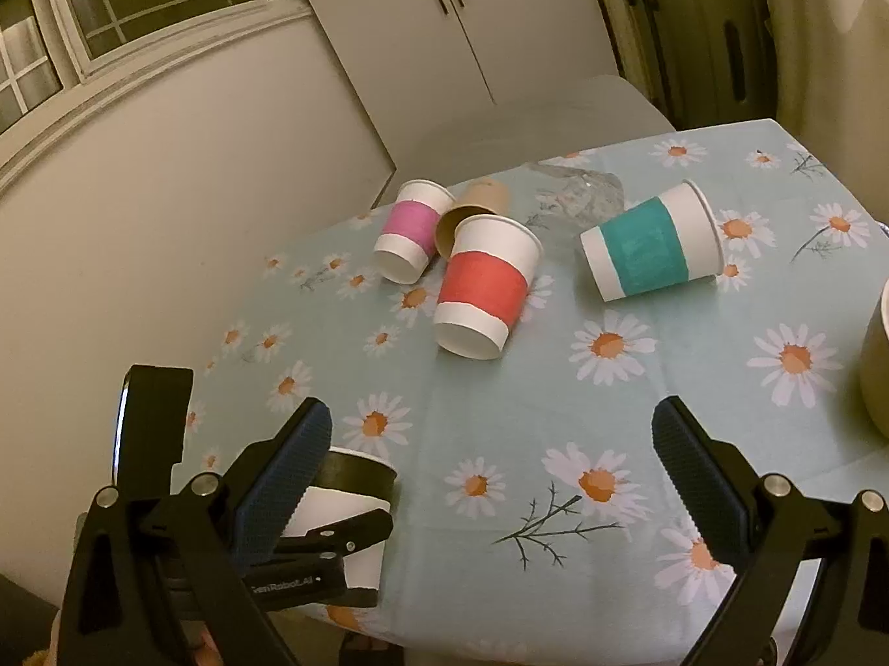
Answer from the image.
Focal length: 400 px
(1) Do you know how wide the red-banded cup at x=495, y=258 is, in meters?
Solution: My estimate is 0.060 m.
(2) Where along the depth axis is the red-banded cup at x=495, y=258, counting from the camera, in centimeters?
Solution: Somewhere near 28.5 cm.
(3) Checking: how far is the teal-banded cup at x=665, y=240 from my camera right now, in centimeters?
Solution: Approximately 24.1 cm.
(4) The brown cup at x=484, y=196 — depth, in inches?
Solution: It's about 13.9 in away.
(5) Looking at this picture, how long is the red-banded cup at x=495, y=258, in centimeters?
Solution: Around 10.8 cm, longest side.
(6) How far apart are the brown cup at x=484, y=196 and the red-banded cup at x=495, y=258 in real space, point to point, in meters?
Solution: That's roughly 0.092 m.
